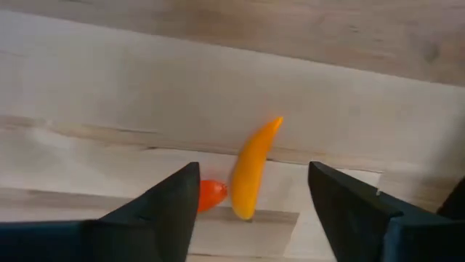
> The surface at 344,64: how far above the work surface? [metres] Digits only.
0.000
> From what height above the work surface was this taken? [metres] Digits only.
0.101
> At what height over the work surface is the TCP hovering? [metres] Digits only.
0.015
